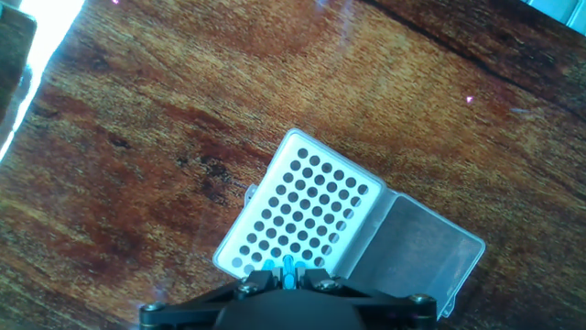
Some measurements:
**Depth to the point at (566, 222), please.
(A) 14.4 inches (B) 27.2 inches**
A

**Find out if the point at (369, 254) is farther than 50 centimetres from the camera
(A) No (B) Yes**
A

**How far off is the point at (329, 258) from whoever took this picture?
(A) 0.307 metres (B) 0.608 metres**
A

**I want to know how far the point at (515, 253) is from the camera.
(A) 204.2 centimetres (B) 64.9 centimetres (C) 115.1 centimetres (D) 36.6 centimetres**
D

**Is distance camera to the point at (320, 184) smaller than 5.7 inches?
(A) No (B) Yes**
A

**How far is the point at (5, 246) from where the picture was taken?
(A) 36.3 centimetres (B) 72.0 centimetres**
A

